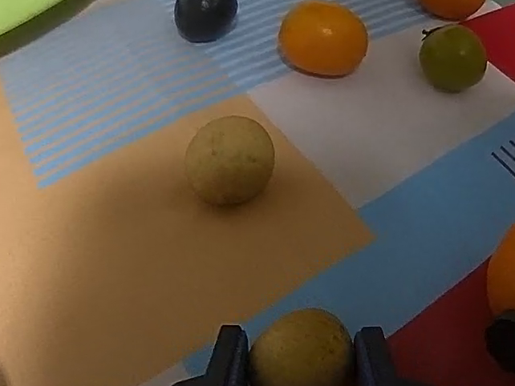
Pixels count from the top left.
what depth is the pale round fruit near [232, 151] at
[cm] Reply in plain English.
It's 14.3 cm away.

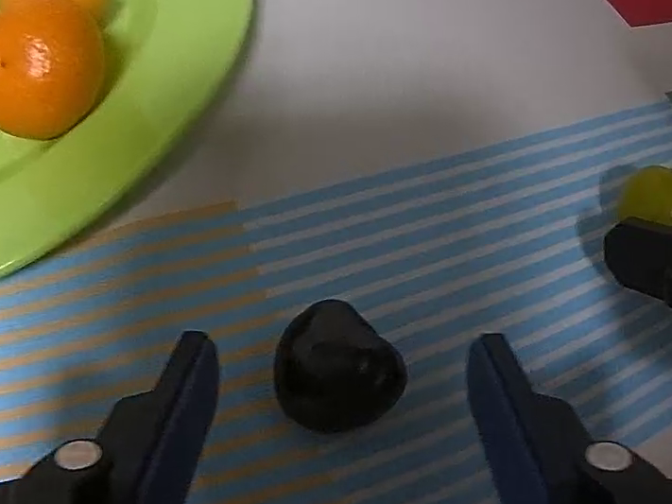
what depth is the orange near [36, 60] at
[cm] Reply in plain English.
It's 13.2 cm away.

